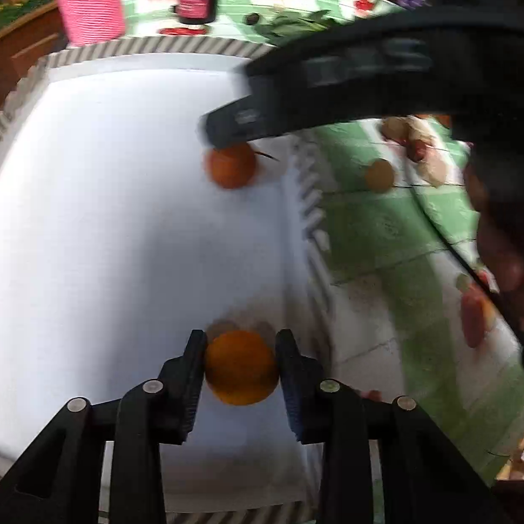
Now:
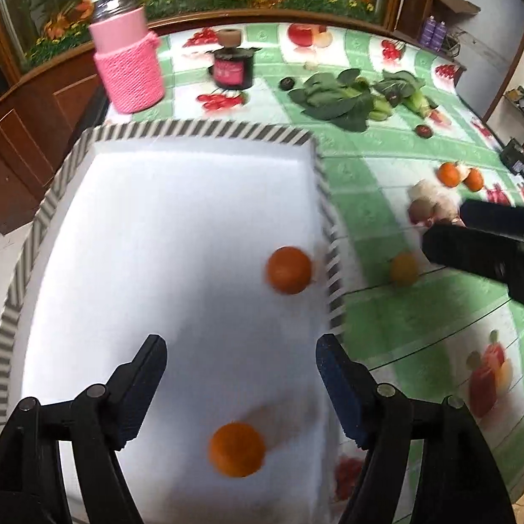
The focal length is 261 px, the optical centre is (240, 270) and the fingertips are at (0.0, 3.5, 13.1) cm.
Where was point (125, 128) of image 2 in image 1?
[83, 50]
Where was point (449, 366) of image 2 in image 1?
[437, 283]
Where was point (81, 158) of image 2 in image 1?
[34, 84]
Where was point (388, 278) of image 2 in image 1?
[362, 185]
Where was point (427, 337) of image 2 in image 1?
[411, 249]
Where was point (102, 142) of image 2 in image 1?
[58, 68]
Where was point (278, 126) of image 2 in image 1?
[241, 41]
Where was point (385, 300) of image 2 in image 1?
[361, 206]
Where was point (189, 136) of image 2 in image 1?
[150, 53]
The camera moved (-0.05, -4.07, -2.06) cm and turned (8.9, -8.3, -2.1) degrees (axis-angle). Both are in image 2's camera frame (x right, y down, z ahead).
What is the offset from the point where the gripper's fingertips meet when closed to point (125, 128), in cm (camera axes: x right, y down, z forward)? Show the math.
Same point in image 1: (83, 50)
Lens distortion: too large to triangulate
Depth by eye ≈ 20.4 cm
Right of the camera ≈ -11.0 cm
Down from the camera ≈ -13.5 cm
From the fingertips = (right, down, depth) - fingertips = (-11.0, -13.5, 20.4) - (0.0, 3.5, 13.1) = (-11.0, -17.0, 7.3) cm
Is that point where the fingertips would close? no
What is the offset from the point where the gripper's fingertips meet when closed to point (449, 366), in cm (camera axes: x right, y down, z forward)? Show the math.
Same point in image 1: (437, 283)
Lens distortion: too large to triangulate
Depth by eye ≈ 15.5 cm
Right of the camera ≈ 17.5 cm
Down from the camera ≈ 8.1 cm
From the fingertips = (right, down, depth) - fingertips = (17.5, 8.1, 15.5) - (0.0, 3.5, 13.1) = (17.5, 4.6, 2.4) cm
Is that point where the fingertips would close? no
